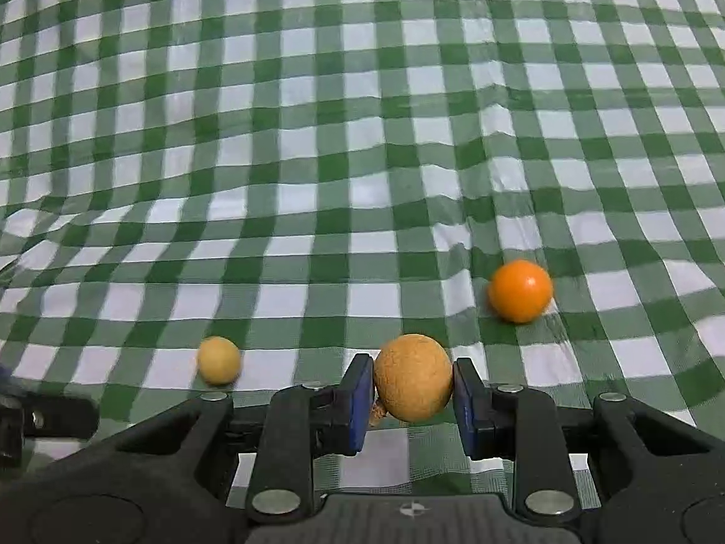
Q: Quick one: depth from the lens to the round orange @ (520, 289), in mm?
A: 271
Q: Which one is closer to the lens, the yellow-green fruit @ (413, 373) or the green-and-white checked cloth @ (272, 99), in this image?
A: yellow-green fruit
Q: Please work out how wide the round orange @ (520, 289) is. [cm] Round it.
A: 4
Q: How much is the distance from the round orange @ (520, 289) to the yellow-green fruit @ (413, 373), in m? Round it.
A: 0.16
